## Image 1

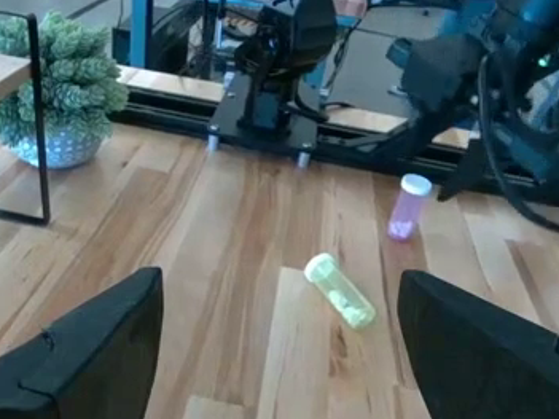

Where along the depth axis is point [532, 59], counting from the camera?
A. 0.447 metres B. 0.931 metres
A
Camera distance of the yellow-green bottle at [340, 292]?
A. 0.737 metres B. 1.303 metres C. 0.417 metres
C
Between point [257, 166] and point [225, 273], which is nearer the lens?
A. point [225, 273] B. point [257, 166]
A
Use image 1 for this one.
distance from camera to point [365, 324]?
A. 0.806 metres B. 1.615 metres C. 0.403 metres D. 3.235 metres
C
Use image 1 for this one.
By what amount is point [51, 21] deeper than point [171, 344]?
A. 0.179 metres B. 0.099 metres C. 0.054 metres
B
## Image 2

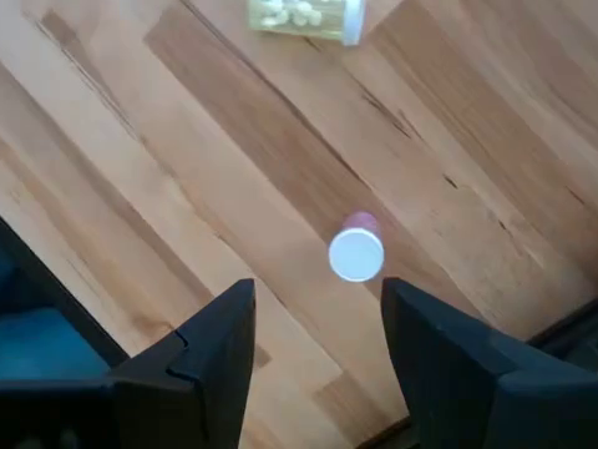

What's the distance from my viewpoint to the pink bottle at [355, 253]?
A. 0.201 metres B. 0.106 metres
A
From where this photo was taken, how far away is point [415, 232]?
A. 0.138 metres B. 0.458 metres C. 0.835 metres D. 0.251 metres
D
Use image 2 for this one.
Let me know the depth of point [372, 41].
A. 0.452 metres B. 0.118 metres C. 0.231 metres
C
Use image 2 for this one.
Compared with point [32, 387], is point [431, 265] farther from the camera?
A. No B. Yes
B
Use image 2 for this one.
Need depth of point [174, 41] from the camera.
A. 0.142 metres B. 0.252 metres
B
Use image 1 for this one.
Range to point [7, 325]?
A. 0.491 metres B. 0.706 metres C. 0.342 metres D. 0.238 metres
C
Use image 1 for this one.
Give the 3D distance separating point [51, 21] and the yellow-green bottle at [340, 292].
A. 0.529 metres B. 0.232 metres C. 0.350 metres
C
